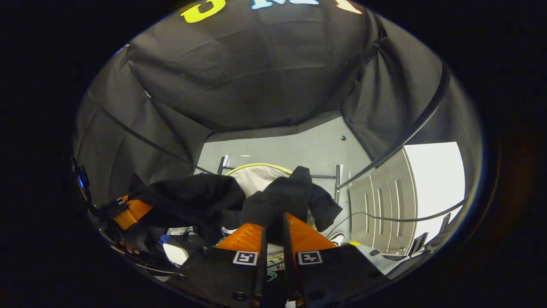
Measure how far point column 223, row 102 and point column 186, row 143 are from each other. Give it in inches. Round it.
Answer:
Around 19 inches.
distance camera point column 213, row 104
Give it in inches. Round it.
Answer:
I'd estimate 30 inches.
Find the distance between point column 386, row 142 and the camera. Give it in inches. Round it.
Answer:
25 inches, roughly.
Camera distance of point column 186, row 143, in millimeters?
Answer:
Roughly 907 millimeters from the viewpoint.
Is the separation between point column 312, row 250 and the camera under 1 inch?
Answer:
No
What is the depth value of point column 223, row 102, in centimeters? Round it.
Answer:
About 75 centimeters.
